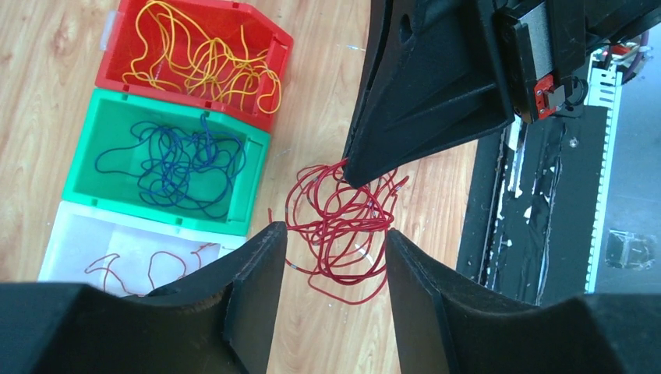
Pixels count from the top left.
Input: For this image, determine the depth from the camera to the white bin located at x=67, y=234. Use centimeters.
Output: Estimated at 33.9 centimeters.
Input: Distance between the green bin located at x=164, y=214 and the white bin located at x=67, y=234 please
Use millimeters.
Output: Roughly 105 millimeters.
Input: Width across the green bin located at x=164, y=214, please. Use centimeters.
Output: My estimate is 12.0 centimeters.
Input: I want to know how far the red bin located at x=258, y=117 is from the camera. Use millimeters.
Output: 375 millimeters, roughly.
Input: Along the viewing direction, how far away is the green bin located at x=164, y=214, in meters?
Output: Around 0.333 meters.
